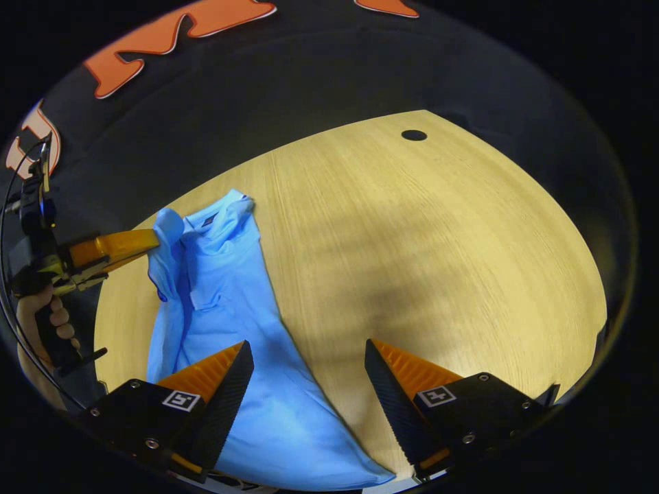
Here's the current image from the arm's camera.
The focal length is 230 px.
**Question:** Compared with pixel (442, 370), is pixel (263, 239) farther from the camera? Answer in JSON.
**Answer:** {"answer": true}

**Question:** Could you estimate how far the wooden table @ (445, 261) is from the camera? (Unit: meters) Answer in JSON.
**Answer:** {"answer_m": 0.233}

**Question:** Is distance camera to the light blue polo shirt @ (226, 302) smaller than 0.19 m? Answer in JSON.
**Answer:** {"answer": false}

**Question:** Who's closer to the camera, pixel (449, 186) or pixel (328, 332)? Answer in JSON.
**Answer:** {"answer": "pixel (328, 332)"}

